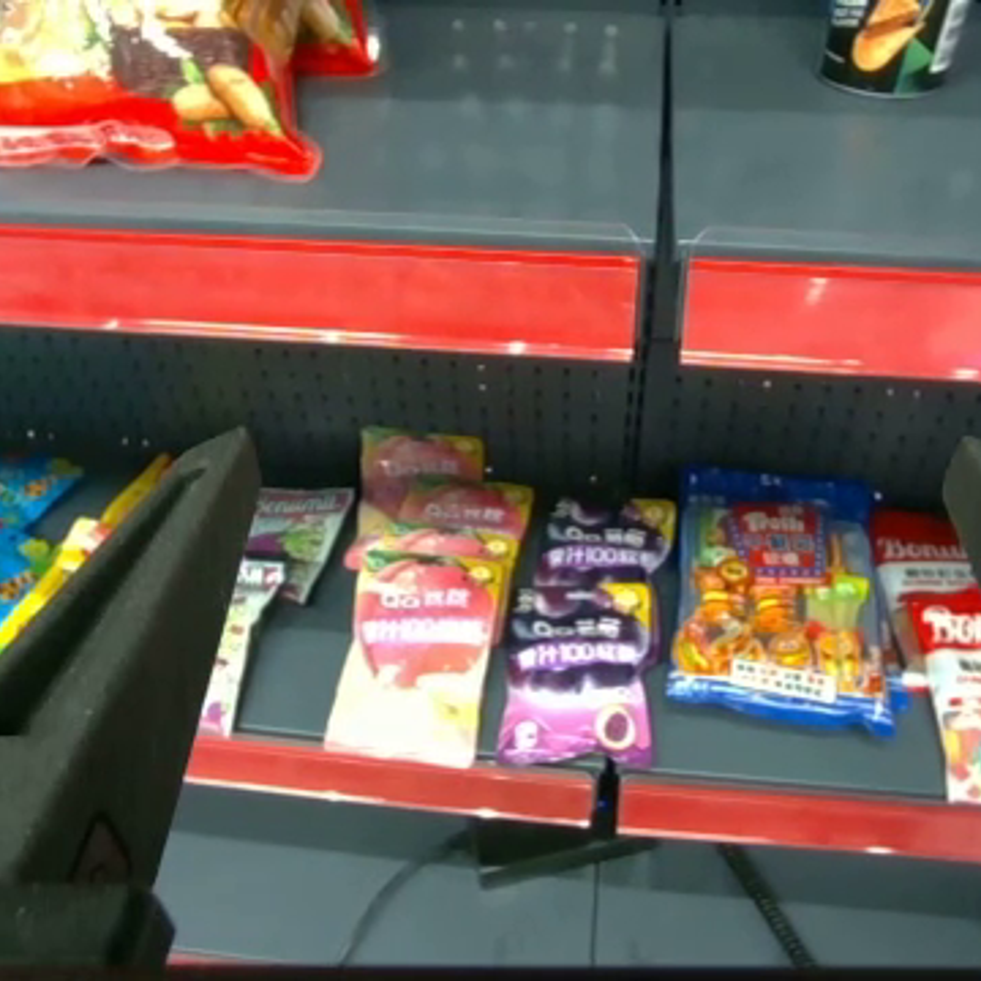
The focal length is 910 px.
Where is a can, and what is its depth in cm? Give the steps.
Location: (873, 44)
Endpoints: (827, 47), (955, 47)
Size in the image = 955 - 827 = 128 px
Physical size ≈ 6.0 cm
Distance from the camera = focal length * physical size / size in the image = 910 * 6.0 / 128 = 42.7 cm
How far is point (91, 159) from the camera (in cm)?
39.8
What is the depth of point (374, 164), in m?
0.395
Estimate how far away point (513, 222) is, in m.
0.354
